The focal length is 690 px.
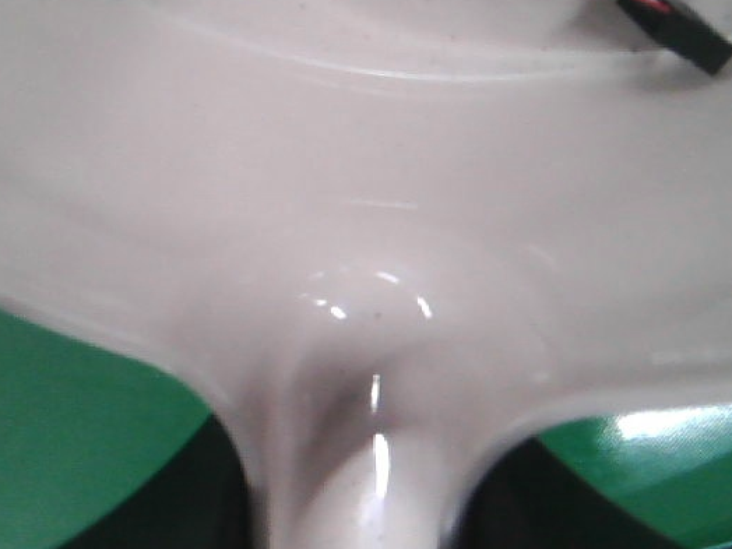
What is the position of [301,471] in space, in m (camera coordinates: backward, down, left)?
(-0.094, 0.026, 0.009)

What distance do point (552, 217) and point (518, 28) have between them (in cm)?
3.7

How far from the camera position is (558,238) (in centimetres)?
11.7

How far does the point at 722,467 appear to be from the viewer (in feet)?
0.693

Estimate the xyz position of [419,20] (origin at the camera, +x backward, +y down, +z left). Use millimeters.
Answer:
(-128, -48, -10)

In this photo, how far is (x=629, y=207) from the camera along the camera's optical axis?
4.53 inches

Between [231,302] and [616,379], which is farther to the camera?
[616,379]

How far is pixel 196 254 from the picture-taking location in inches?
4.56

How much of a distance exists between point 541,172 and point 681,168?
23 mm

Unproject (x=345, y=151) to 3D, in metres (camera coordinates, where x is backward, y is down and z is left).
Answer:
(-0.135, -0.024, 0.004)

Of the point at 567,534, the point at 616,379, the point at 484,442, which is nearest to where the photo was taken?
the point at 567,534

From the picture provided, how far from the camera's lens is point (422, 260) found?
12.1 cm

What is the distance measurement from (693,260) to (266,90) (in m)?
0.081

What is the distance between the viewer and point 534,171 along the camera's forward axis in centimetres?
12.8

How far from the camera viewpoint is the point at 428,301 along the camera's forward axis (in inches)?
4.70

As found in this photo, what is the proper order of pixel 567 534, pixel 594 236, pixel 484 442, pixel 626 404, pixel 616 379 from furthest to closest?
pixel 626 404
pixel 616 379
pixel 594 236
pixel 484 442
pixel 567 534

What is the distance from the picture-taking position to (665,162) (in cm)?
11.6

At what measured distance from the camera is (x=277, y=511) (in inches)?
3.56

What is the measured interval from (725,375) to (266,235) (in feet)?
0.349

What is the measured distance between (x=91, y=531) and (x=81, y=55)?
0.080 meters

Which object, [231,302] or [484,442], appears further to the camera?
[231,302]

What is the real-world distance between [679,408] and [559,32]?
4.31 inches

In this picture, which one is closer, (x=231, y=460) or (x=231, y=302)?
(x=231, y=460)
